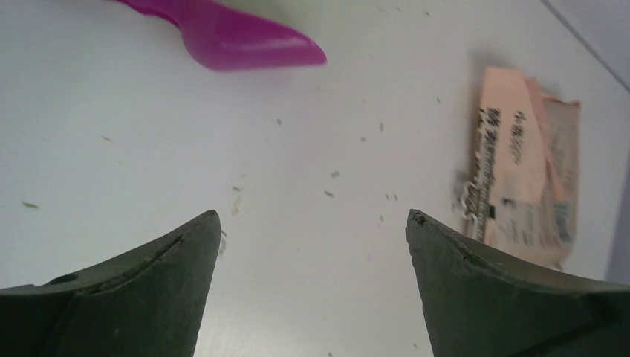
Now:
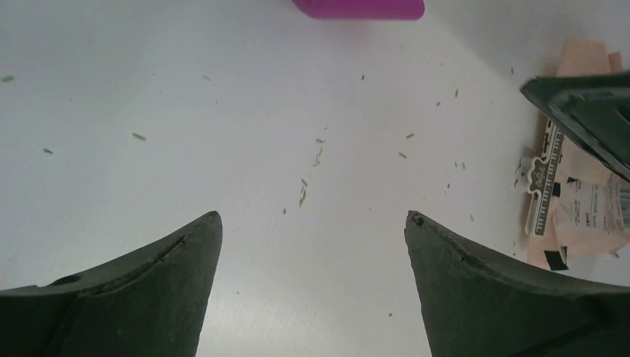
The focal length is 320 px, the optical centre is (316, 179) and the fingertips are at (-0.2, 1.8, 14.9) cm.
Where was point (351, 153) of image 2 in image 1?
[272, 198]
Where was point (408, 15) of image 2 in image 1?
[312, 62]
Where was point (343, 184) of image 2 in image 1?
[267, 229]
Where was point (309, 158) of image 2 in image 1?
[227, 207]
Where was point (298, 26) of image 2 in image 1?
[201, 79]
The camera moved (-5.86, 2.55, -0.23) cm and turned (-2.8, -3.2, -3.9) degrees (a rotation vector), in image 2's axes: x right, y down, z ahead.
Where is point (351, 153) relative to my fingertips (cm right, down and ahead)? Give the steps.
Same point in image 1: (272, 198)
Lens distortion: small
Corrected for the turn = (272, 198) rotated by (2.8, 3.2, 3.9) degrees = (289, 180)
Disparity in x = 289 - 351 = -62 px
Pixels from centre = 289 - 316 = -27 px
Depth = (focal length · move right - pixels from centre · move ahead) / disparity = (320 · (-5.86) - (-27) · (-0.23)) / (-62) = (-1875.2 - 6.21) / (-62) = -1881.41 / (-62) = 30.3 cm
Right of the camera = (x - centre x) · depth / focal length = (351 - 316) · 30.3 / 320 = 3.3 cm
Down from the camera = (y - centre y) · depth / focal length = (153 - 179) · 30.3 / 320 = -2.5 cm
From the fingertips = (right, down, depth) - fingertips = (3.3, -2.5, 30.3) - (-0.2, 1.8, 14.9) = (3.5, -4.3, 15.4) cm
If I closed now, would that point be between the fingertips? no
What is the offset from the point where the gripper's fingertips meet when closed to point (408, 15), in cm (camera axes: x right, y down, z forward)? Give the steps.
Same point in image 1: (312, 62)
Lens distortion: small
Corrected for the turn = (312, 62) rotated by (2.8, 3.2, 3.9) degrees = (339, 44)
Disparity in x = 339 - 408 = -69 px
Pixels from centre = 339 - 316 = 23 px
Depth = (focal length · move right - pixels from centre · move ahead) / disparity = (320 · (-5.86) - 23 · (-0.23)) / (-69) = (-1875.2 - (-5.29)) / (-69) = -1869.91 / (-69) = 27.1 cm
Right of the camera ≈ 7.9 cm
Down from the camera ≈ -14.0 cm
From the fingertips = (right, down, depth) - fingertips = (7.9, -14.0, 27.1) - (-0.2, 1.8, 14.9) = (8.1, -15.8, 12.2) cm
If I closed now, would that point be between the fingertips? no
